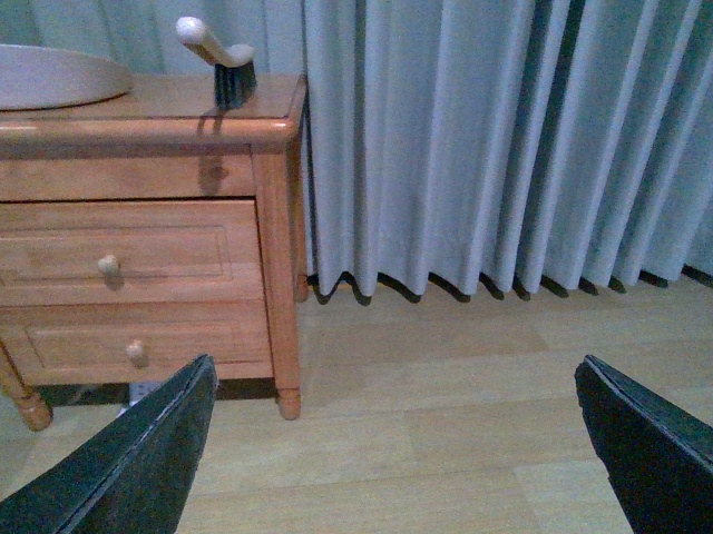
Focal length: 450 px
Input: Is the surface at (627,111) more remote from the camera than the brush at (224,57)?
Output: yes
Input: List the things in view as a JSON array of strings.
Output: ["wooden dresser", "brush-like object with a pale handle", "pale rounded object", "blue-grey curtains", "light wood floor", "dark gripper fingers"]
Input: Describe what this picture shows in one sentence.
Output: A wooden dresser with a brush-like object and a pale rounded item on top stands on a light wood floor beside long blue-grey curtains, with two dark gripper fingers in the foreground.
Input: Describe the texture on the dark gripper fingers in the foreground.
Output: They have a fine woven, carbon-fibre-like texture.
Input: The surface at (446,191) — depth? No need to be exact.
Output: about 93 cm
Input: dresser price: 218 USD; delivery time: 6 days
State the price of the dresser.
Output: 218 USD
